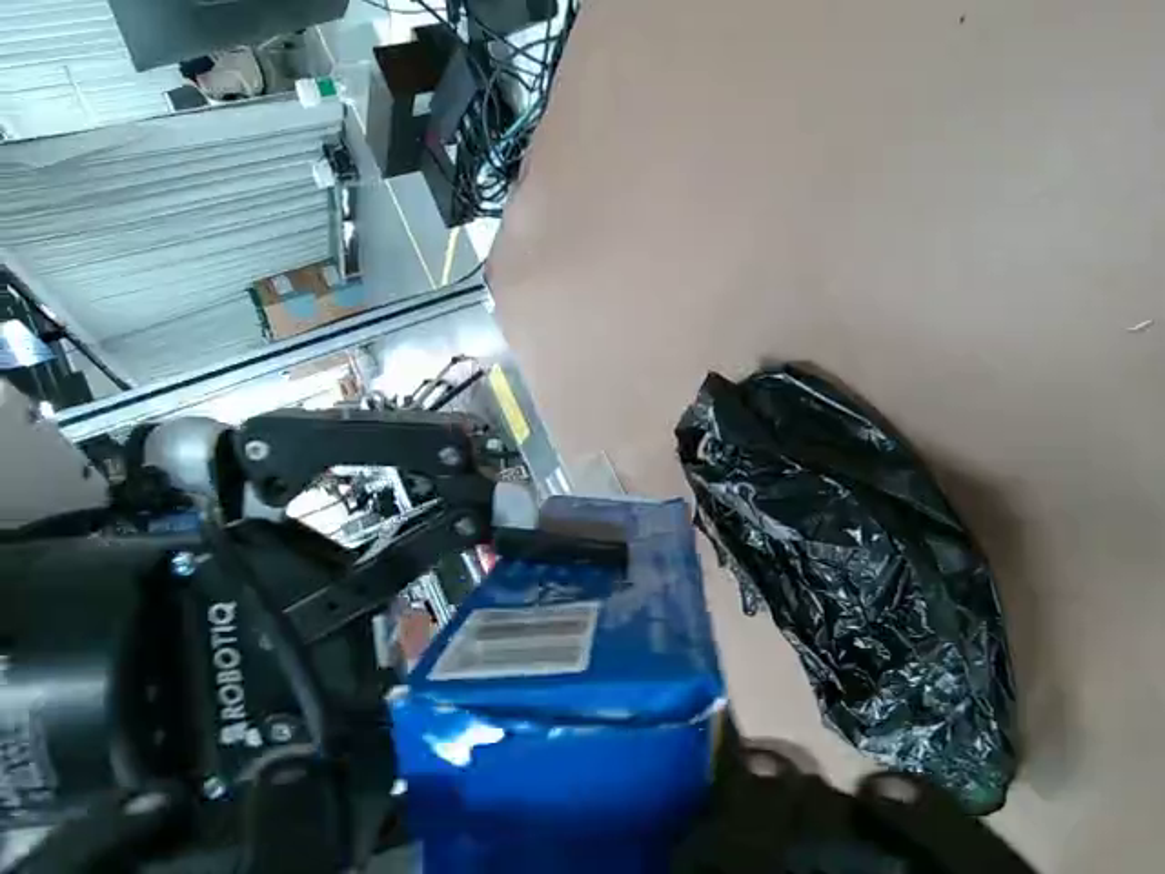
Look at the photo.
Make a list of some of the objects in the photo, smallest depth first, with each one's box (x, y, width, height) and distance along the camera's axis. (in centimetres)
black plastic bag: [675, 366, 341, 448]; 51.8 cm
black box: [366, 25, 91, 153]; 99.8 cm

